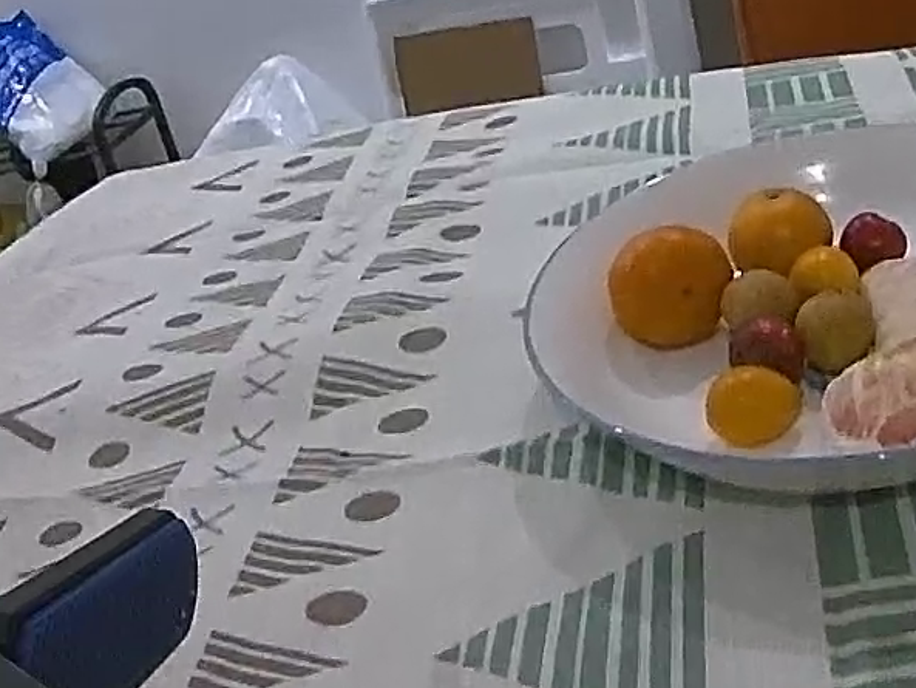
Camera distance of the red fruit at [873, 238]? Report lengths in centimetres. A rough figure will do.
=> Looks like 40 cm.
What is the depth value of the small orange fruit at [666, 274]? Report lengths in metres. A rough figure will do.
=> The small orange fruit at [666, 274] sits about 0.39 m away.
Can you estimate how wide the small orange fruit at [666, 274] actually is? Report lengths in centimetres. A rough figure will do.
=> I'd say 4 cm.
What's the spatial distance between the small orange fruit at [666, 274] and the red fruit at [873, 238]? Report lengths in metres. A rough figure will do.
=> Just about 0.08 m.
